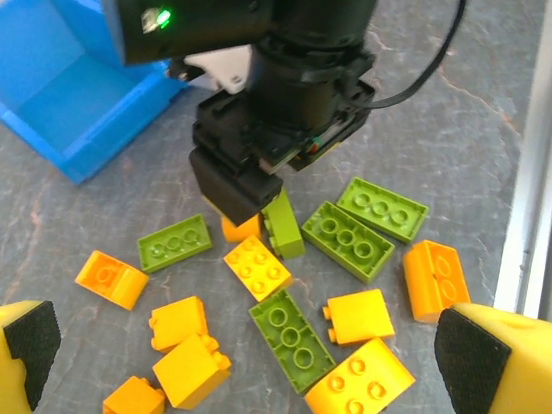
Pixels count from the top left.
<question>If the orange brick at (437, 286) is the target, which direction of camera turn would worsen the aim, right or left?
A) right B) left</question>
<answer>B)</answer>
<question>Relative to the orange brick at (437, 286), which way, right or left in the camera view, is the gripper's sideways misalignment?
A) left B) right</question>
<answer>A)</answer>
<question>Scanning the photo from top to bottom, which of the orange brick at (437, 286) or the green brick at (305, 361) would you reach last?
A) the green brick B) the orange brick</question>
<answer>A)</answer>
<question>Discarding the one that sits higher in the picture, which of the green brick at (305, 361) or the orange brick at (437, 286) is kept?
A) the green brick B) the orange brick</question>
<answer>A)</answer>
